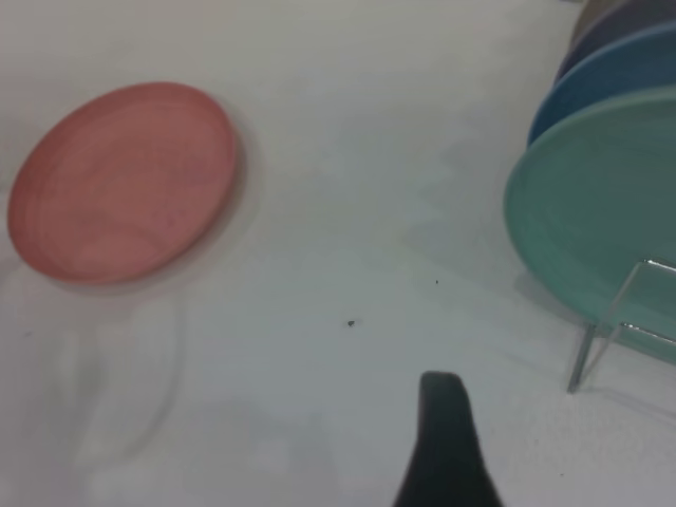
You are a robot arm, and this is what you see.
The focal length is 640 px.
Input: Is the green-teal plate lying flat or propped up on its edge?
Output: It is propped up on its edge.
Input: distance from camera to the teal plate located at (597, 202)? Roughly is fine.
Output: About 311 mm.
Input: pixel (73, 156) further than 300 mm from cam
Output: Yes.
Input: So how far away from us is pixel (114, 48) in this picture? Roughly is fine.
Output: About 681 mm.
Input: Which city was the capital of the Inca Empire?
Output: Cusco
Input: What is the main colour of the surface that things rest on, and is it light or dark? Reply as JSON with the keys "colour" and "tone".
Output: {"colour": "white", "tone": "light"}
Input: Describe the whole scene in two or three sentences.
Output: A pink plate lies by itself on a pale surface at the left. On the right, several plates, including teal and blue ones, stand together by a metal wire rack. A blurry dark shape, probably part of the gripper, pokes in from the bottom edge.
